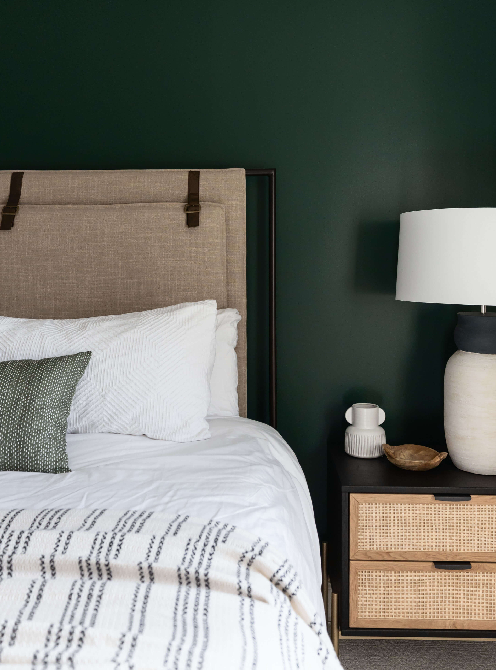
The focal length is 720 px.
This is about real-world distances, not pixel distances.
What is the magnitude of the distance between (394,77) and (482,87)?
1.09 ft

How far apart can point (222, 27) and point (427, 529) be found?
1969 millimetres

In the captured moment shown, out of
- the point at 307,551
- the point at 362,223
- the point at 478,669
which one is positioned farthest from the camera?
the point at 362,223

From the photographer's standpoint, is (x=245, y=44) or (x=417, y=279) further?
(x=245, y=44)

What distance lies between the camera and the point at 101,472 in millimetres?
1837

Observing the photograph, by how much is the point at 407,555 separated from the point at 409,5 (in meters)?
1.99

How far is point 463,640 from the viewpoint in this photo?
225 centimetres

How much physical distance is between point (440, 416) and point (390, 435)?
0.68 ft

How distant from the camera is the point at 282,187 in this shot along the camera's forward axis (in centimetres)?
274

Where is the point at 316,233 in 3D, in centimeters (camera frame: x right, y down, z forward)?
(26, -39, 274)

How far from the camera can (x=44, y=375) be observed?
1.96 metres

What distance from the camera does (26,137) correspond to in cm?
283

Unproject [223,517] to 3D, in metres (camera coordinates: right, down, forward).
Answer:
(-0.05, 0.38, 1.49)

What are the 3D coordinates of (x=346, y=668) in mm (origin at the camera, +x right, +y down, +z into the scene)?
(329, 1114, 2343)

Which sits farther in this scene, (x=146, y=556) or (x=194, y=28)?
(x=194, y=28)

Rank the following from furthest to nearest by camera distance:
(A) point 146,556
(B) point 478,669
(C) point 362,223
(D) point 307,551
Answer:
(C) point 362,223, (B) point 478,669, (D) point 307,551, (A) point 146,556

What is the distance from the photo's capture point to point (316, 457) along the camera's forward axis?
108 inches

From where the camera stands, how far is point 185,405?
6.98 feet

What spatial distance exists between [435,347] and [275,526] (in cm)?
141

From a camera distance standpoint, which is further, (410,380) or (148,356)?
(410,380)

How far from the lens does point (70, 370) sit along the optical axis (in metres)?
2.00

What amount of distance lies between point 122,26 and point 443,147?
1.30 metres

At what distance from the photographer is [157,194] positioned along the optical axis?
2.65 meters
